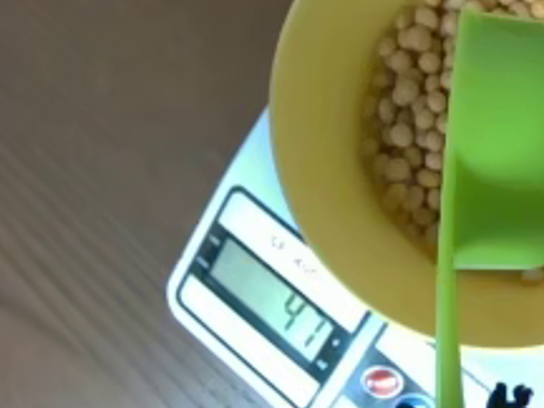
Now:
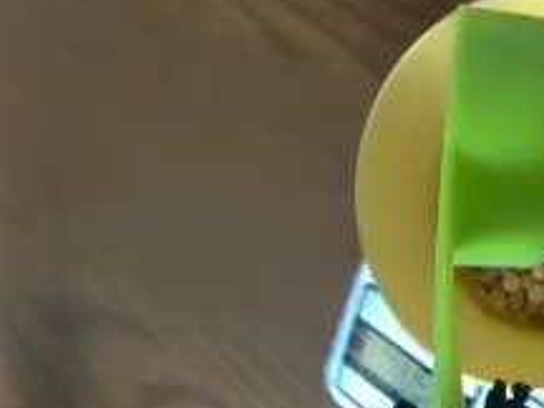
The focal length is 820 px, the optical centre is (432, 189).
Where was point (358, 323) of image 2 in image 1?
[216, 230]
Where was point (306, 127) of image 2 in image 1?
out of view
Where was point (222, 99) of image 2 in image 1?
out of view
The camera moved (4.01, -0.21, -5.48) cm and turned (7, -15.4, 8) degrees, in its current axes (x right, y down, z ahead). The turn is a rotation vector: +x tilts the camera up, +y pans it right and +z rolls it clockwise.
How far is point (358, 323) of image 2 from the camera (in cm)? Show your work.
Same point in image 1: (216, 230)
Lens distortion: small
Corrected for the turn = (216, 230) rotated by (-7, 15.4, -8) degrees = (454, 343)
Shift in x = 454 - 358 = 96 px
Pixels from centre = 454 - 432 = 22 px
Depth = (focal length * move right - pixels from centre * move ahead) / shift = (820 * 4.01 - 22 * (-5.48)) / 96 = (3288.2 - (-120.56)) / 96 = 3408.76 / 96 = 35.5 cm
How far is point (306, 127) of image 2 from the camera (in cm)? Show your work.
Same point in image 1: out of view, so can't triangulate
Depth: about 40.6 cm
